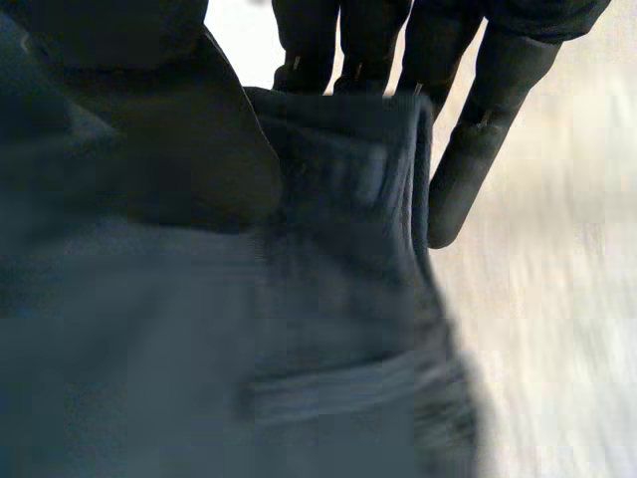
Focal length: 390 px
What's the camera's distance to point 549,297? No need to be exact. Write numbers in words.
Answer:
Fifty-five centimetres.
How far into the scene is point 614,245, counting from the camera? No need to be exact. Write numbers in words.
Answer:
Fifty-four centimetres.
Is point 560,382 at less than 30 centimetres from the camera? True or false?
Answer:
False.
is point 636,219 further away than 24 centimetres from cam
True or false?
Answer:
True.
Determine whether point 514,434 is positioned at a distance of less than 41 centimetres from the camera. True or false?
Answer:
False.
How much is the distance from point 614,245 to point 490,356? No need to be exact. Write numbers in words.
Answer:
Twenty-three centimetres.
